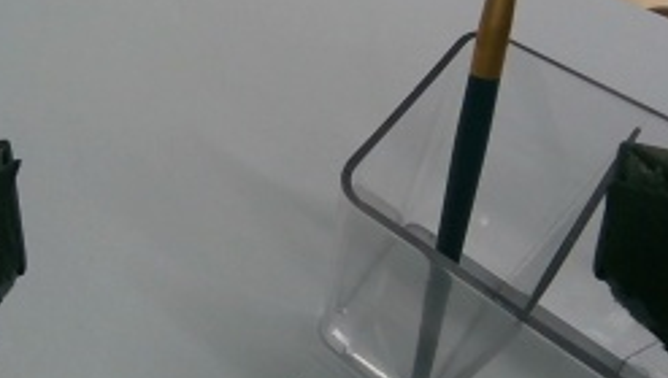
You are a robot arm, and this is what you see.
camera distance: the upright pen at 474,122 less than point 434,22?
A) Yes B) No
A
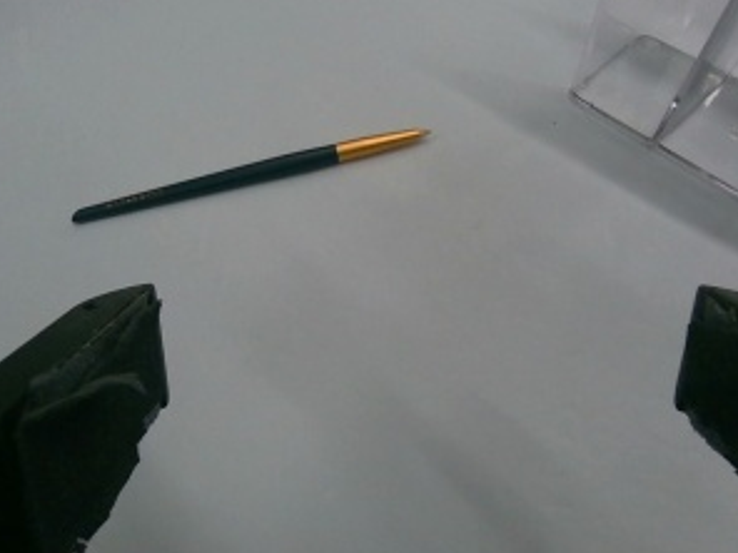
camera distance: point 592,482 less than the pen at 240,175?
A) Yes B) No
A
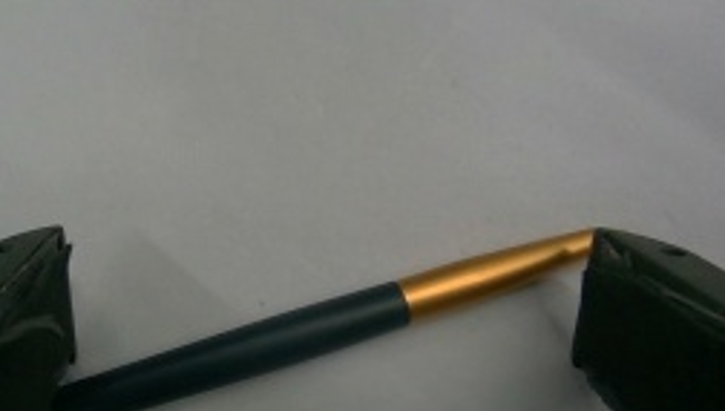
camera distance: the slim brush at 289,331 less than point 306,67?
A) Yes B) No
A
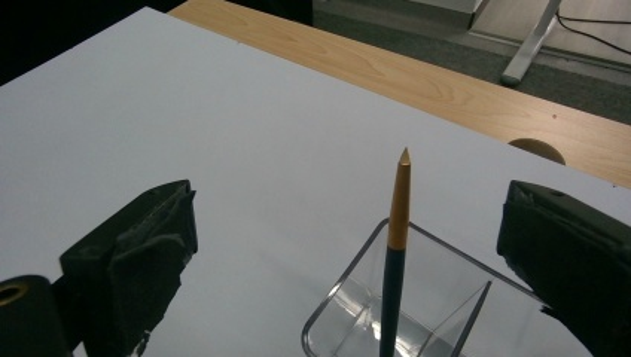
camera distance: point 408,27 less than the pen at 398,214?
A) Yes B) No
B
